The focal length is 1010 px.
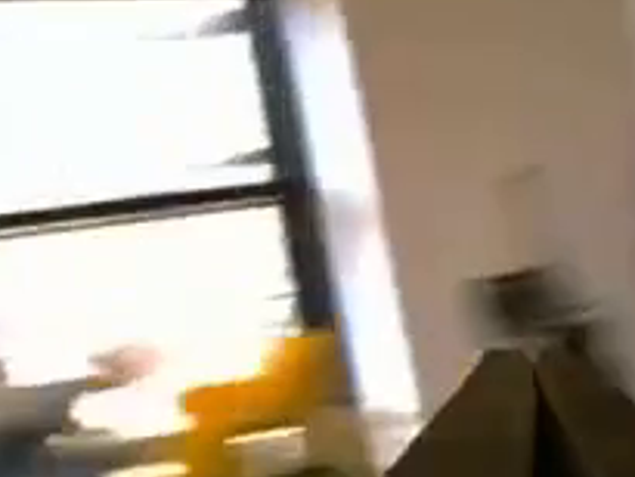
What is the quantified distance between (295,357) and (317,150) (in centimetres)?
289.5

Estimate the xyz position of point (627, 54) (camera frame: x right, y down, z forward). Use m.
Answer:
(1.186, -0.705, 3.710)

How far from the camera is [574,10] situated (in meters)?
3.670

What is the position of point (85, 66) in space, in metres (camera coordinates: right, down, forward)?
(-0.704, -0.532, 3.190)

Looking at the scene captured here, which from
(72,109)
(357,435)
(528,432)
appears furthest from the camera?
(72,109)

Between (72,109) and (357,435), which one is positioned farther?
(72,109)

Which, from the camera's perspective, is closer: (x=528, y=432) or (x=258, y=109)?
(x=528, y=432)

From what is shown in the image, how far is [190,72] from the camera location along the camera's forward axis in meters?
3.286

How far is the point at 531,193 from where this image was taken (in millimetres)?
3543

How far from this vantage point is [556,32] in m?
3.640

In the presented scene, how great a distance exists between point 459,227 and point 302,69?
76.0cm

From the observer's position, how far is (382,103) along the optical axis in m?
3.426

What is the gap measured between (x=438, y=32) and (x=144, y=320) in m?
1.408

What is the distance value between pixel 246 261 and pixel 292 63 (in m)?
0.678

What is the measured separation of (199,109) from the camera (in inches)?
129.04

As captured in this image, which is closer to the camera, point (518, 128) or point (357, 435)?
point (357, 435)

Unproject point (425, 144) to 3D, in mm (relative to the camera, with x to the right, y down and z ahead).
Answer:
(382, -327, 3454)

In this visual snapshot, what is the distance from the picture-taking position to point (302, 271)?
130.09 inches

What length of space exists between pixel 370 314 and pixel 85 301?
0.891 meters

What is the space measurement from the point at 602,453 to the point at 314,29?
3.375 meters

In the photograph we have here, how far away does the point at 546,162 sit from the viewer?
3569mm

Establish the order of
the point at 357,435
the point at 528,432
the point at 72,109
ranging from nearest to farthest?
the point at 528,432 → the point at 357,435 → the point at 72,109

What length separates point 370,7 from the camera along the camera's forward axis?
3450 millimetres
